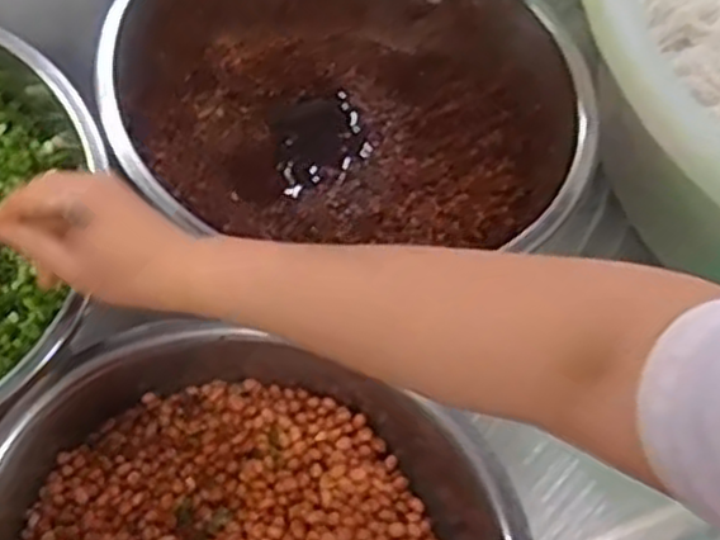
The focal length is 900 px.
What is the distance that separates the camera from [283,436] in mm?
632

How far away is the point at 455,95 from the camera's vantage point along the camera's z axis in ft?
2.584

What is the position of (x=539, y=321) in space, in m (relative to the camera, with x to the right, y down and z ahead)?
(0.072, 0.023, 0.406)

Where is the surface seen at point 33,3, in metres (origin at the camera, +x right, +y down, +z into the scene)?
(-0.258, -0.211, 0.698)

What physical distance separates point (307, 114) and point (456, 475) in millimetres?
325

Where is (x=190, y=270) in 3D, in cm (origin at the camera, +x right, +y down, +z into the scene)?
(-8.6, 0.0, 45.2)

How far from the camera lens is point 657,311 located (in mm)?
396

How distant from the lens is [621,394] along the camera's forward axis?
1.311 feet

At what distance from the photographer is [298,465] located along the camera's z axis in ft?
2.047

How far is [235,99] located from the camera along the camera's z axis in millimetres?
779

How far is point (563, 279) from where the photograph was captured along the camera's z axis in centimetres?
40.8

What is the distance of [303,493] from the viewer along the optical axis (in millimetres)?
611

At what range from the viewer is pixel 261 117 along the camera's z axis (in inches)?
30.42
